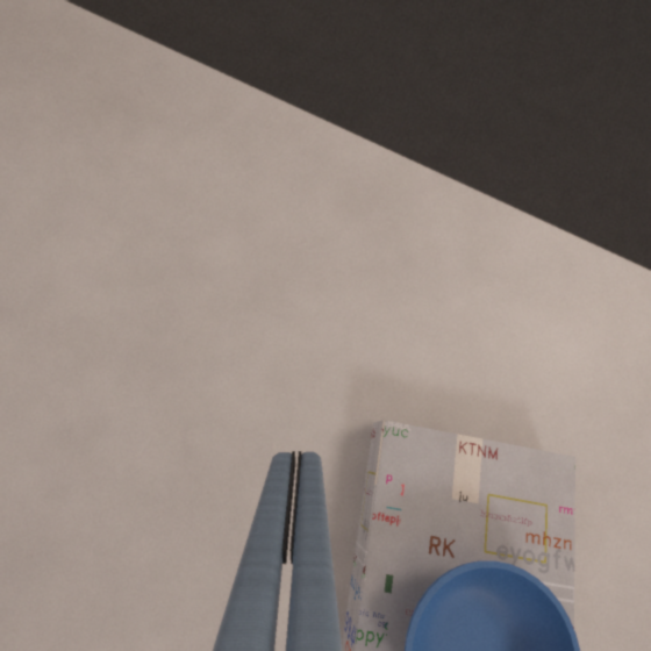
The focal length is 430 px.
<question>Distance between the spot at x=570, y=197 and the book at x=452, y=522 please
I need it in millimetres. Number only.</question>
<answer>1130</answer>
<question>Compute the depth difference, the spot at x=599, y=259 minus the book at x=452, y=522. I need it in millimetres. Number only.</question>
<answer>92</answer>
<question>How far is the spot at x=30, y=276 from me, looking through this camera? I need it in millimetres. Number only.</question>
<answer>279</answer>
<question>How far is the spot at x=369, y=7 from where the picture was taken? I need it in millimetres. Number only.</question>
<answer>1212</answer>
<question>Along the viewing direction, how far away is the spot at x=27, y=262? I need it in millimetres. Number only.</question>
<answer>282</answer>
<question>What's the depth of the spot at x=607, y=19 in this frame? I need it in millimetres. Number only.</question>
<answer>1315</answer>
